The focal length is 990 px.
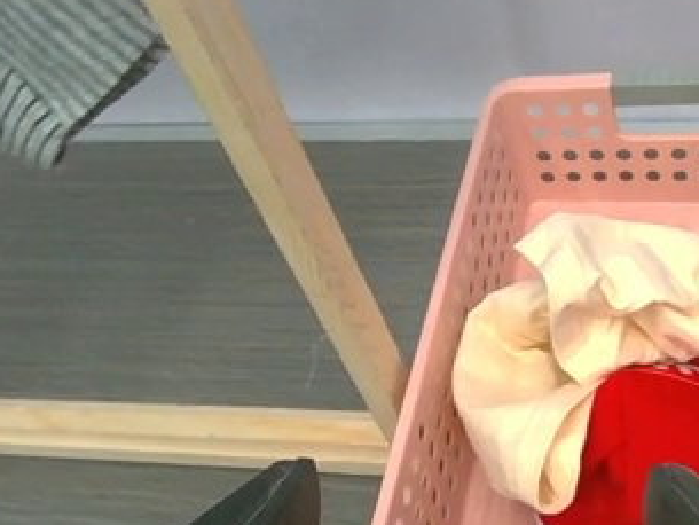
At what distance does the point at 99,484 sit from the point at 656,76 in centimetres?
36.0

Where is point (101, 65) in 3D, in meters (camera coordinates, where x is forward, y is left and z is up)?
(0.381, 0.087, 0.069)

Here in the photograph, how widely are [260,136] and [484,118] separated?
8.78 inches

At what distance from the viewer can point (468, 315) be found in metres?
0.47

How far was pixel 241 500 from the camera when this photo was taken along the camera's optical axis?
124mm

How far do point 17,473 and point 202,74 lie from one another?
35.1 centimetres

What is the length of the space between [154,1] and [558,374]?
0.789 ft

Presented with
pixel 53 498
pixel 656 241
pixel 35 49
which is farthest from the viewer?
pixel 53 498

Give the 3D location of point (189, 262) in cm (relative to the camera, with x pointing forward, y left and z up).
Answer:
(63.5, 9.6, -0.2)

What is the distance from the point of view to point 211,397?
558 mm

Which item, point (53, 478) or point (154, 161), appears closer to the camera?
point (53, 478)

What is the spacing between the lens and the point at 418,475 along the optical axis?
412mm

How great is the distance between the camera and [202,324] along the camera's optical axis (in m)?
0.60

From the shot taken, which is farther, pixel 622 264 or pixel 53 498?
pixel 53 498

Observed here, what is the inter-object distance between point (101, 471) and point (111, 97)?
0.777ft

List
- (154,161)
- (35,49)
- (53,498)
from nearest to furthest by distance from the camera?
(35,49) → (53,498) → (154,161)

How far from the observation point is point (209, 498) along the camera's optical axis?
1.695ft

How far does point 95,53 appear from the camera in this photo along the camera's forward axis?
37.9 cm

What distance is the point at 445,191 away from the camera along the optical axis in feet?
1.99

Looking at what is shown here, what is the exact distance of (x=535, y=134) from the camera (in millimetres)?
533

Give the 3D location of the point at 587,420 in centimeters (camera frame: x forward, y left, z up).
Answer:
(37.9, -9.4, -6.2)

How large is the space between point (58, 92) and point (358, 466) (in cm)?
21.6
